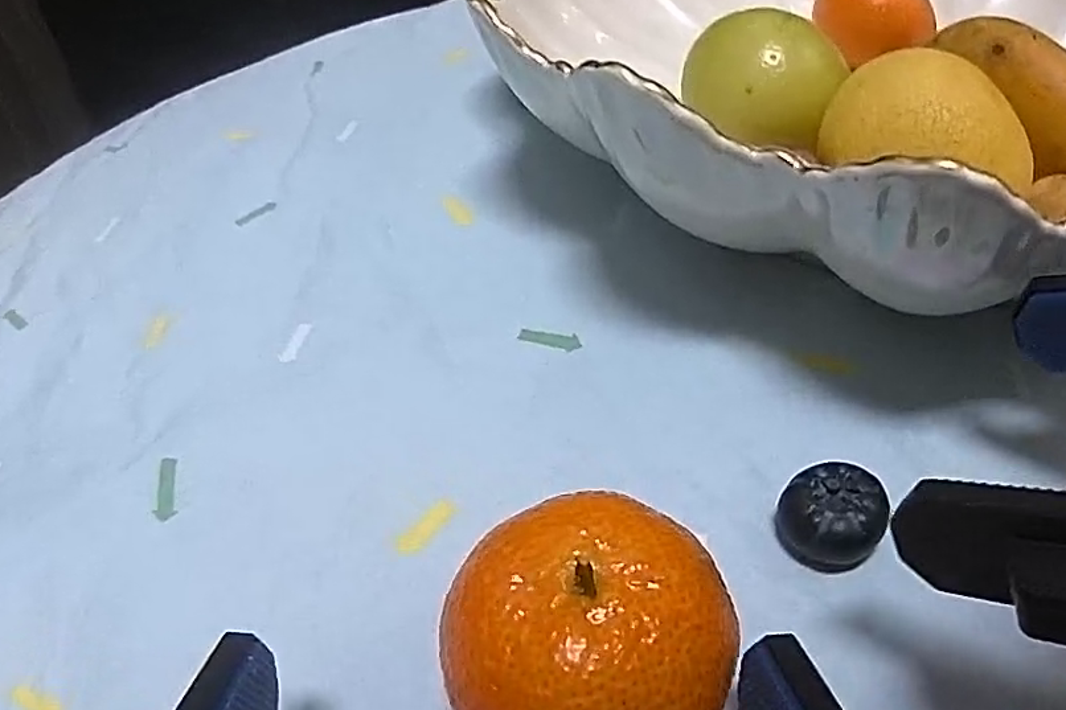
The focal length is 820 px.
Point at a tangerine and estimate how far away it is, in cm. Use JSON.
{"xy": [591, 631], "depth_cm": 10.8}
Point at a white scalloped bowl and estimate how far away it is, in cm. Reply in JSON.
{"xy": [591, 9], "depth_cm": 24.5}
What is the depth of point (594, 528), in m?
0.119
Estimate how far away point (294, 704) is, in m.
0.141
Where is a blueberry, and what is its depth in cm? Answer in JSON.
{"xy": [833, 512], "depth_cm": 14.2}
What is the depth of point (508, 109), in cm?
27.3
